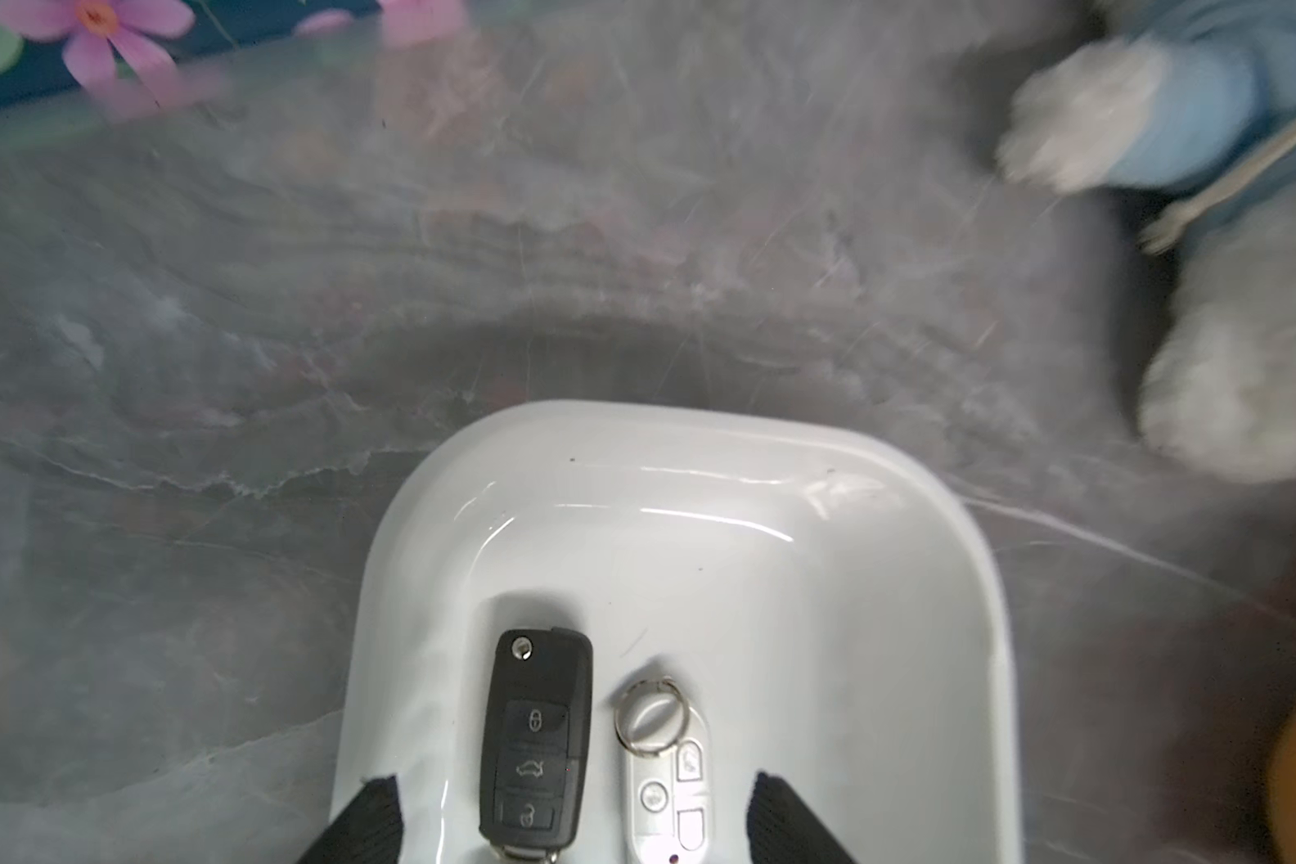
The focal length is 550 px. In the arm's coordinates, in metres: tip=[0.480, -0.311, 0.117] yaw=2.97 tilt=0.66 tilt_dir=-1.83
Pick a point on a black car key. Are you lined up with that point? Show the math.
Black car key: pixel (542, 669)
Spot straight below the gripper: (570, 719)
Gap right in the picture ~ -0.008 m
Gap up in the picture ~ 0.014 m
Picture right, in the arm's axes = (cos(yaw), sin(yaw)) = (cos(2.97), sin(2.97)) = (-0.985, 0.171)
Picture up, in the arm's axes = (-sin(yaw), cos(yaw)) = (-0.171, -0.985)
Move = gap right * picture right + gap up * picture up = -0.008 * (-0.985, 0.171) + 0.014 * (-0.171, -0.985) = (0.005, -0.015) m
Target = tip + move = (0.480, -0.311) + (0.005, -0.015) = (0.485, -0.326) m
Length of the move = sqrt(0.005**2 + (-0.015)**2) = 0.016 m
Lined up (within 0.02 m)? 0.016 < 0.02, so yes
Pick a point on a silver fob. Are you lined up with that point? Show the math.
Silver fob: pixel (663, 734)
Spot straight below the gripper: (570, 719)
Gap right in the picture ~ 0.031 m
Gap up in the picture ~ -0.007 m
Picture right, in the arm's axes = (cos(yaw), sin(yaw)) = (cos(2.97), sin(2.97)) = (-0.985, 0.171)
Picture up, in the arm's axes = (-sin(yaw), cos(yaw)) = (-0.171, -0.985)
Move = gap right * picture right + gap up * picture up = 0.031 * (-0.985, 0.171) + (-0.007) * (-0.171, -0.985) = (-0.029, 0.012) m
Target = tip + move = (0.480, -0.311) + (-0.029, 0.012) = (0.451, -0.299) m
Length of the move = sqrt((-0.029)**2 + 0.012**2) = 0.031 m
Lined up (within 0.02 m)? 0.031 >= 0.02, so no
